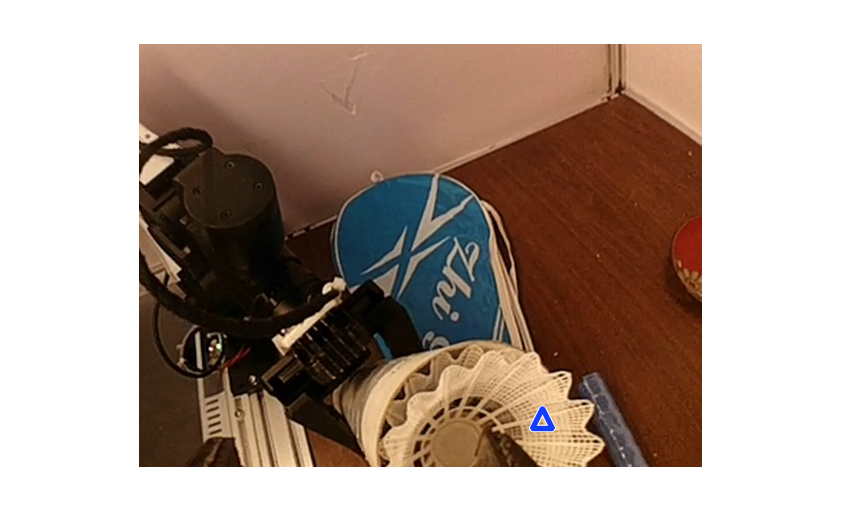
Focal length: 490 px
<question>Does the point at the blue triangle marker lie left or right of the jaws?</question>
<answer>The lateral correction needed for the point at the blue triangle marker is to the right.</answer>
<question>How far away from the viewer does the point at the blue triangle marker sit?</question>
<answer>Seen from the camera, the point at the blue triangle marker lies at a depth of 13.9 cm.</answer>
